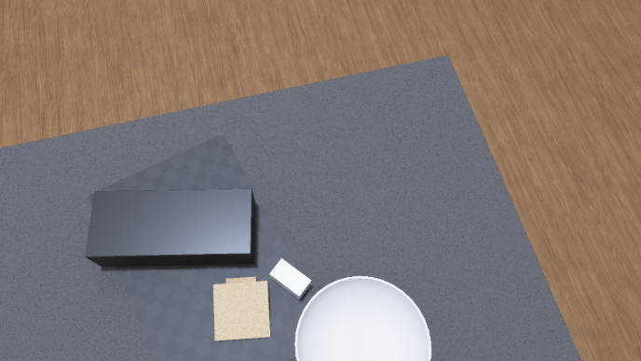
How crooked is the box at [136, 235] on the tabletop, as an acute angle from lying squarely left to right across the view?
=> 2°
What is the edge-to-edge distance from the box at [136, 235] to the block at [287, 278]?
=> 4cm
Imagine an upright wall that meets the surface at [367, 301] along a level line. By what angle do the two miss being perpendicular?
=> 36°
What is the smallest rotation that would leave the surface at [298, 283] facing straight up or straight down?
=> 0°
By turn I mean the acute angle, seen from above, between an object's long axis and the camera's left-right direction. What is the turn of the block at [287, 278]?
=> 36°
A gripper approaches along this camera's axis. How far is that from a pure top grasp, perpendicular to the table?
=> 24°
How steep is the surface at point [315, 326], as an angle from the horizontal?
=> 41°
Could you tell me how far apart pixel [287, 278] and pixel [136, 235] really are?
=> 24cm
